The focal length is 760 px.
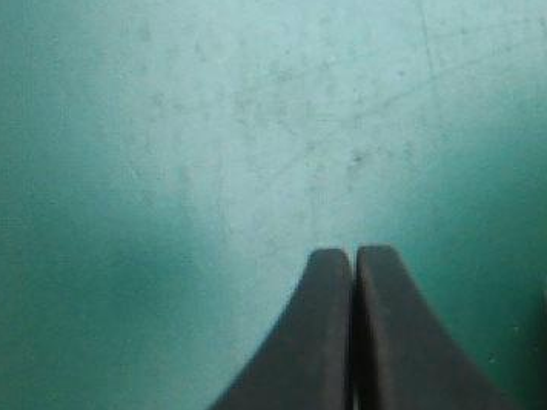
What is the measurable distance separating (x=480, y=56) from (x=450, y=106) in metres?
0.022

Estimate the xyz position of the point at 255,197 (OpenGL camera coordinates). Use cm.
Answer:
(-0.5, 0.3, -24.2)

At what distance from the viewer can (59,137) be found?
23.0 centimetres

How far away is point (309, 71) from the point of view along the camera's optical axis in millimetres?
246

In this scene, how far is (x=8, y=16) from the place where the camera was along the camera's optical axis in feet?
0.745

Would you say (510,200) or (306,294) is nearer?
(306,294)

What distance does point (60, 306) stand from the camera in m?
0.230

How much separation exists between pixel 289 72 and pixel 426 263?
0.078m

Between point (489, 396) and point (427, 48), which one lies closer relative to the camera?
point (489, 396)

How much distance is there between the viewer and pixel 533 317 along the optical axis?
10.33 inches

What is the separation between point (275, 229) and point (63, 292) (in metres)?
0.064

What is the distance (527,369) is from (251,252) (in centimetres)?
10.4

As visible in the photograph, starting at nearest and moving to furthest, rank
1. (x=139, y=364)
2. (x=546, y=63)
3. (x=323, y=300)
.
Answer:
(x=323, y=300), (x=139, y=364), (x=546, y=63)

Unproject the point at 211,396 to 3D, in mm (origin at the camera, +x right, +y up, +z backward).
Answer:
(-18, -56, -239)

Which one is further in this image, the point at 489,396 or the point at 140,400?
the point at 140,400

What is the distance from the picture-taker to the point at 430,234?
255 millimetres

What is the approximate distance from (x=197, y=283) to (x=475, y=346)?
0.313 feet

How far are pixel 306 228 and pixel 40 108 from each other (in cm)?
8.8

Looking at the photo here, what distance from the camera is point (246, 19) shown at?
0.794 feet

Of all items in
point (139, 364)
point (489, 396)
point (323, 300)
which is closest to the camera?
point (489, 396)

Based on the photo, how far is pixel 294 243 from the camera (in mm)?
245

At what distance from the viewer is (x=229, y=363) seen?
24.0 cm

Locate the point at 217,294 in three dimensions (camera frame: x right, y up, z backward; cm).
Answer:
(-1.7, -2.7, -24.0)
